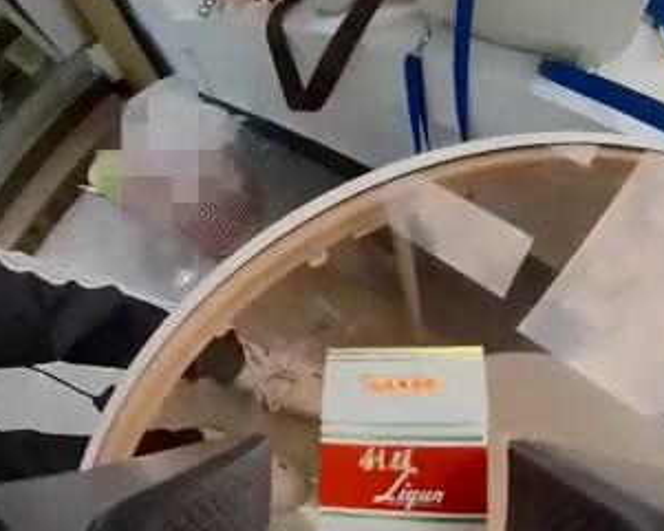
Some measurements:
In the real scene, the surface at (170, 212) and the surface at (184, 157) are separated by 11.6 cm, point to point.
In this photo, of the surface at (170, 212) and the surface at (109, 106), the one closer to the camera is the surface at (170, 212).
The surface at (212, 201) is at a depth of 70.2 cm.
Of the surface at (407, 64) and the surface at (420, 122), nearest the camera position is the surface at (407, 64).
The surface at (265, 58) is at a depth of 58.4 cm.
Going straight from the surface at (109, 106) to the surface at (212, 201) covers 114.0 cm.
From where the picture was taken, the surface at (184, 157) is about 56.6 cm away.
